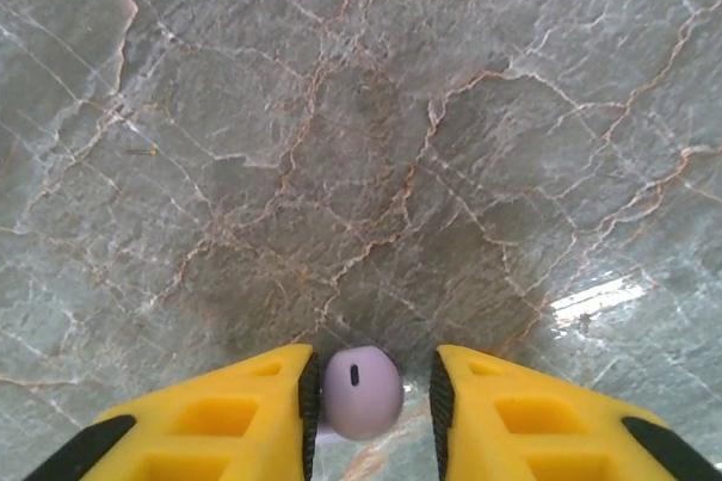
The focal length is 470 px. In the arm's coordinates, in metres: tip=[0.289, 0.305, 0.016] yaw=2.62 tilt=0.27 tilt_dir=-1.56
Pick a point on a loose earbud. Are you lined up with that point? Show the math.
Loose earbud: at (361, 389)
Where the gripper would land: (376, 366)
Error right in the picture ≈ -0.002 m
Error up in the picture ≈ 0.001 m
Picture right, in the arm's axes = (cos(yaw), sin(yaw)) = (cos(2.62), sin(2.62)) = (-0.867, 0.498)
Picture up, in the arm's axes = (-sin(yaw), cos(yaw)) = (-0.498, -0.867)
Move = error right · picture right + error up · picture up = -0.002 · (-0.867, 0.498) + 0.001 · (-0.498, -0.867) = (0.001, -0.002) m
New position = tip + move = (0.289, 0.305) + (0.001, -0.002) = (0.290, 0.303) m
Distance to move = √(0.001² + (-0.002)²) = 0.002 m
Lined up (within 0.02 m)? 0.002 < 0.02, so yes
